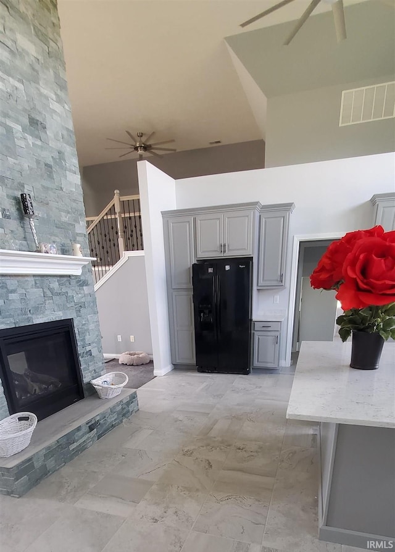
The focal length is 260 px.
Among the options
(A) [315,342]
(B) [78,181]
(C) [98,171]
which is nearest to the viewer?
(A) [315,342]

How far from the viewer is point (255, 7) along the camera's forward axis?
10.4 ft

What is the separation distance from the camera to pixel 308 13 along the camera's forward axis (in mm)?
2562

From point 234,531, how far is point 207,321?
2.42 m

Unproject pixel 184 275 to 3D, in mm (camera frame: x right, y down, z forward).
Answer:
(-192, -5, 3955)

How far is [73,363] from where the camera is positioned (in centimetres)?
256

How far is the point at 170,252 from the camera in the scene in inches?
157

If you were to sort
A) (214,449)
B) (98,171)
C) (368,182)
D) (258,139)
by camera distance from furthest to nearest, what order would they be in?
1. (98,171)
2. (258,139)
3. (368,182)
4. (214,449)

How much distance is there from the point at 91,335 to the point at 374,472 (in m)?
2.50

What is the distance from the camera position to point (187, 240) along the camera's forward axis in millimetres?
3883

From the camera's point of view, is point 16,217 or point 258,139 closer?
point 16,217

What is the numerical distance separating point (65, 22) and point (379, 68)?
14.4ft

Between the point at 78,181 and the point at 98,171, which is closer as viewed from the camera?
the point at 78,181

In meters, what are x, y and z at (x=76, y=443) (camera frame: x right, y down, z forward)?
(-1.00, 1.38, 2.15)

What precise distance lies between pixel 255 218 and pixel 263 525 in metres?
3.09

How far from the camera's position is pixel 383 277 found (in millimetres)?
881

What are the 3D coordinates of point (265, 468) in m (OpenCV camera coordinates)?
(0.51, 1.44, 1.95)

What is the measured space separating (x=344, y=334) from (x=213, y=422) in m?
1.88

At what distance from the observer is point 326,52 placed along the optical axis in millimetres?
3666

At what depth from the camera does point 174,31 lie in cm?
343

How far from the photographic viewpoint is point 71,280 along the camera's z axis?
2564mm

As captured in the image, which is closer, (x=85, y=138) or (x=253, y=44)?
(x=253, y=44)

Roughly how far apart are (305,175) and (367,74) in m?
1.89
